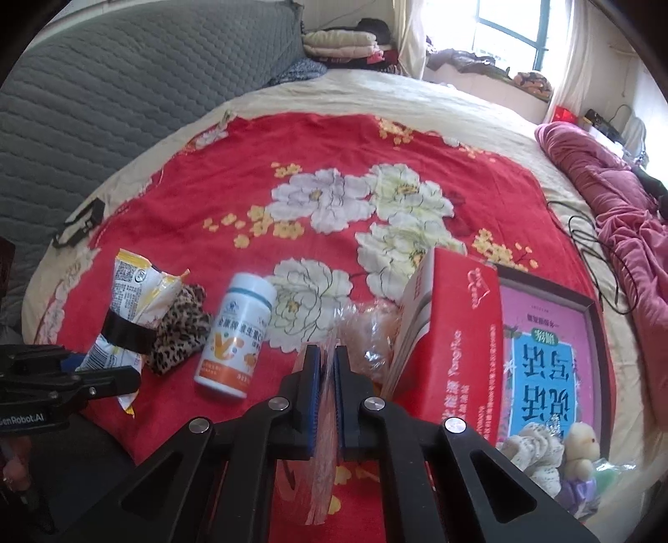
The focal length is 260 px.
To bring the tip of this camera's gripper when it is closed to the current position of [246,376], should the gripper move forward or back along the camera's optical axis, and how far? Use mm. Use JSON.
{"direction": "forward", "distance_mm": 69}

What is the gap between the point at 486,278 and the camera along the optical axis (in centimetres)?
18.2

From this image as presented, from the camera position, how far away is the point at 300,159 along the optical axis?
1.456ft

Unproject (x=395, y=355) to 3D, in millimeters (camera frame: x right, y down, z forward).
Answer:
(52, 54, 191)

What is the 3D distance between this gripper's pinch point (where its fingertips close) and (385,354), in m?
0.084

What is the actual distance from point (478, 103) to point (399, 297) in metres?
1.451

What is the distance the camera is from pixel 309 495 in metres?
0.092

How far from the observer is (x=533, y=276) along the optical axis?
0.253 m

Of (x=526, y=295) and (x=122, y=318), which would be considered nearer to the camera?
(x=122, y=318)

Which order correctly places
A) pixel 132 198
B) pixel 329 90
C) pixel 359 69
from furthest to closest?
pixel 359 69, pixel 329 90, pixel 132 198

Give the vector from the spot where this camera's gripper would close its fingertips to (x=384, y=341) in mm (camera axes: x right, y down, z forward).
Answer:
(44, 9, 73)

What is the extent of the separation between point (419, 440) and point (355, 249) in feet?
0.821

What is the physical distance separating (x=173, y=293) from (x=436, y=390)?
0.586 feet

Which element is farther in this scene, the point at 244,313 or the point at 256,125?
the point at 256,125

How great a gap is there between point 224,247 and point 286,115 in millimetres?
445

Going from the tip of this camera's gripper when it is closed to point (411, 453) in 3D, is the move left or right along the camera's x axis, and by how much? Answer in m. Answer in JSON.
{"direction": "right", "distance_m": 0.020}

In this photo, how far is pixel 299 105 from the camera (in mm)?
673

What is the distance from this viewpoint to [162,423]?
0.181 meters

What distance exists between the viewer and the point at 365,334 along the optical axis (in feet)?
0.670

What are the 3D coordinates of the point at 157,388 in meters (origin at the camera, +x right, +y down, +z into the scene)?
(-0.171, 0.102, 0.202)

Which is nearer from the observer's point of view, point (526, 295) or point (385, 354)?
point (385, 354)

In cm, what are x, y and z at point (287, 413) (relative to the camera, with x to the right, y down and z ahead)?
(-1.3, 4.1, 7.5)

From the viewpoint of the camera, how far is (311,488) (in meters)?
0.091

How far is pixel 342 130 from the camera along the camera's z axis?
19.74 inches

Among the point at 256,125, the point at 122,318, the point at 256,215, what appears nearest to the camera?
the point at 122,318

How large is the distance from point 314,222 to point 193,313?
0.190 meters

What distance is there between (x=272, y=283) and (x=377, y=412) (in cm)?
22.0
